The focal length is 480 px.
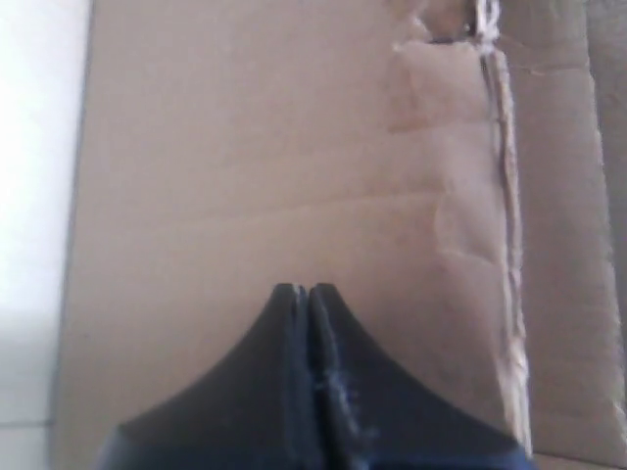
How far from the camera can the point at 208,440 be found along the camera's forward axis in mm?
54

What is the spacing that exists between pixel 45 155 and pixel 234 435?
22.4 centimetres

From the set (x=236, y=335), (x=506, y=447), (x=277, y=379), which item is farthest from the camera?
(x=236, y=335)

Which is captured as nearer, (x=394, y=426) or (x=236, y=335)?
(x=394, y=426)

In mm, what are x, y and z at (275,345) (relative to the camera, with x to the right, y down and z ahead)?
(-6, 23, 85)

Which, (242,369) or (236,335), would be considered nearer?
(242,369)

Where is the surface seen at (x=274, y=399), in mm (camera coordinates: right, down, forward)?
(-5, 26, 66)

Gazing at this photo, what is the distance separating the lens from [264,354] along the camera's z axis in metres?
0.081

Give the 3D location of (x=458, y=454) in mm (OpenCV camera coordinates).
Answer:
(15, 25, 50)

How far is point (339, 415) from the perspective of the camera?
0.061m

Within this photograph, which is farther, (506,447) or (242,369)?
(242,369)

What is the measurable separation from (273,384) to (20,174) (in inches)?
8.09

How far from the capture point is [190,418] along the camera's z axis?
0.199 feet

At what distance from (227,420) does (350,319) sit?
40 millimetres

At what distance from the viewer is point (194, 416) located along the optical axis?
0.201 ft

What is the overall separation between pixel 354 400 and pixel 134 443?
28 millimetres

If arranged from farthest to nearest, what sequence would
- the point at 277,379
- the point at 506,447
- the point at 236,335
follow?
the point at 236,335 > the point at 277,379 > the point at 506,447

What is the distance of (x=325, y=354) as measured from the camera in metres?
0.082

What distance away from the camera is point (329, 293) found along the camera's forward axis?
0.108 metres

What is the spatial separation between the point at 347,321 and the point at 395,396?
0.091 feet

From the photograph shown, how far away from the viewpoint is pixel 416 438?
0.054m

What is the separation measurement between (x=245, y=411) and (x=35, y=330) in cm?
20.2

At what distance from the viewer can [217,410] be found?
2.48 inches
